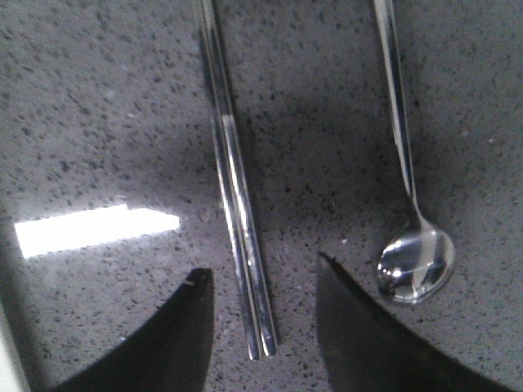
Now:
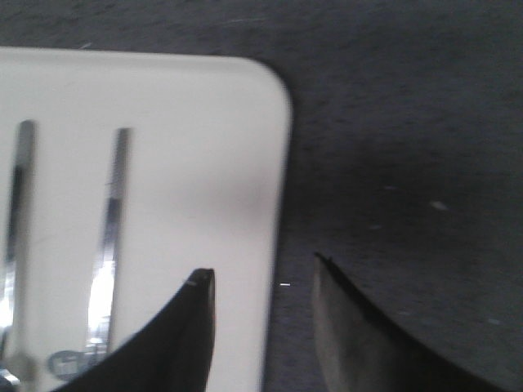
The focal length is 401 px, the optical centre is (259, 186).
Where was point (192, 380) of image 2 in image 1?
on the gripper
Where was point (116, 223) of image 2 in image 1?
out of view
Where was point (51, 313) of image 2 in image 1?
out of view
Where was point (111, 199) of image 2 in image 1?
out of view
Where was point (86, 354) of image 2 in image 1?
out of view
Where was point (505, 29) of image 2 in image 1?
out of view
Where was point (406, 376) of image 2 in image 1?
on the gripper
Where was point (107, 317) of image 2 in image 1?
out of view
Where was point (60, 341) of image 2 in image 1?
out of view
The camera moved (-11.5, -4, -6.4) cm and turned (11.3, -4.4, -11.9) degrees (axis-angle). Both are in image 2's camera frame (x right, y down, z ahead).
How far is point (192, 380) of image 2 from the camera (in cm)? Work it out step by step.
Match in image 1: it moves with the camera, so can't triangulate
Estimated depth ≈ 8.3 cm
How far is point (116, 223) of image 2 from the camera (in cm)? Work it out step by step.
Match in image 1: out of view, so can't triangulate
Estimated depth ≈ 23.6 cm
